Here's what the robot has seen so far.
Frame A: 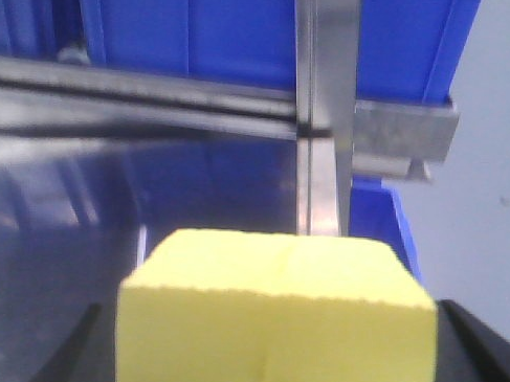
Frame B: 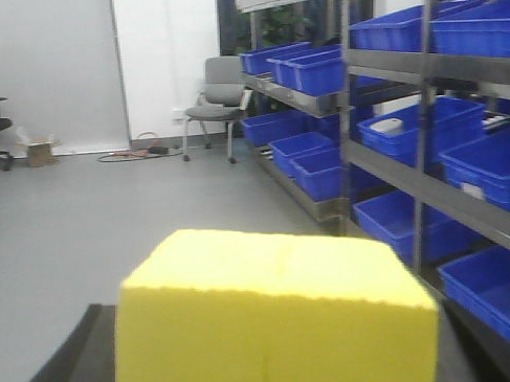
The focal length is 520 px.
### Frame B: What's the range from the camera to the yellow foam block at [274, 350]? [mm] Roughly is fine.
76 mm

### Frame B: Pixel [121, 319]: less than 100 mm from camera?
yes

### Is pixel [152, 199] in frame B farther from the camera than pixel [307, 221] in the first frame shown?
yes

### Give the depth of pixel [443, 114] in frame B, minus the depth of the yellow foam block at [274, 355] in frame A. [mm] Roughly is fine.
2019 mm

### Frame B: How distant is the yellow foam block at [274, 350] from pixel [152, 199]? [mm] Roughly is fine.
3341 mm

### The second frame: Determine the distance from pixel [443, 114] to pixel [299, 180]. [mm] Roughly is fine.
885 mm

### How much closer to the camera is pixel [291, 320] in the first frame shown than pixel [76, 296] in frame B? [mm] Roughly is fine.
2142 mm

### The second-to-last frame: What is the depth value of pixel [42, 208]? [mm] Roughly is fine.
472 mm

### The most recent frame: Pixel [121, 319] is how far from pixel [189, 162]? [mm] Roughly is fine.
4071 mm

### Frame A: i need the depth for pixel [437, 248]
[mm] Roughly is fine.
1413 mm

